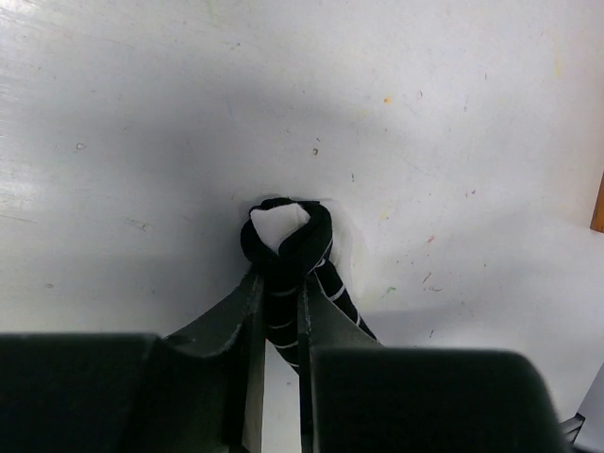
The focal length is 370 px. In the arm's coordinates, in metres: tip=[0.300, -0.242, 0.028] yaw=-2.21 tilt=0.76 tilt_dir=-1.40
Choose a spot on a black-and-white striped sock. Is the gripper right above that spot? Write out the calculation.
Black-and-white striped sock: at (284, 243)
Going straight down, the gripper lands at: (263, 255)
Gap right in the image ≈ -0.007 m, after correcting for the viewing angle (in raw pixels, the point is right of the landing spot)
Gap up in the image ≈ 0.017 m
Image right, in the arm's axes = (cos(yaw), sin(yaw)) = (cos(-2.21), sin(-2.21)) = (-0.597, -0.803)
Image up, in the arm's axes = (-sin(yaw), cos(yaw)) = (0.803, -0.597)
Move = gap right × image right + gap up × image up = -0.007 × (-0.597, -0.803) + 0.017 × (0.803, -0.597) = (0.018, -0.005) m
Goal = tip + move = (0.300, -0.242) + (0.018, -0.005) = (0.318, -0.247) m
Length of the move = √(0.018² + (-0.005)²) = 0.019 m
Lined up (within 0.02 m)? 0.019 < 0.02, so yes
